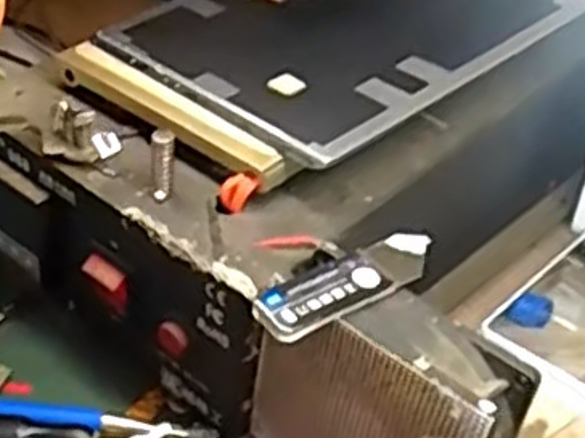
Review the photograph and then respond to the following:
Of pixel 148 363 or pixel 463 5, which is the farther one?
pixel 463 5

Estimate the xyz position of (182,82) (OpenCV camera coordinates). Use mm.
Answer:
(-42, -52, 376)

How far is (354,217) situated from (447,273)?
106 mm

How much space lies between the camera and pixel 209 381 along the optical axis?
364 mm

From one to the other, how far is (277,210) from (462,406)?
10.1cm

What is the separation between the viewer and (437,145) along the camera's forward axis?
0.394m

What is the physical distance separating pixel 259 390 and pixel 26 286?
0.453ft

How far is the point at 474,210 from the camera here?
1.441ft

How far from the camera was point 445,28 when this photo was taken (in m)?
0.425

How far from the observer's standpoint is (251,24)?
0.420 m

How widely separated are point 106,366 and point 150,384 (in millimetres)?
23

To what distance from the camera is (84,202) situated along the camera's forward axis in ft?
1.201

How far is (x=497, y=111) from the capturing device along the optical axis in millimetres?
414

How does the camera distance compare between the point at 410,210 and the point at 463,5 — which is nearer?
the point at 410,210

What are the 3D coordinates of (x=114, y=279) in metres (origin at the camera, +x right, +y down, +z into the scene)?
(-0.066, 0.023, 0.364)

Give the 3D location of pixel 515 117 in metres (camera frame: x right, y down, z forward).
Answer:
(0.086, -0.041, 0.420)

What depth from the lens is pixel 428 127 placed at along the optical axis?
40.2 centimetres

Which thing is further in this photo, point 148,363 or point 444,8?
point 444,8

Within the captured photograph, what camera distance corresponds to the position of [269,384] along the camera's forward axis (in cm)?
34.8

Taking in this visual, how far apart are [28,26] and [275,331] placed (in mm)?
345

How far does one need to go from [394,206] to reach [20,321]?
0.168m
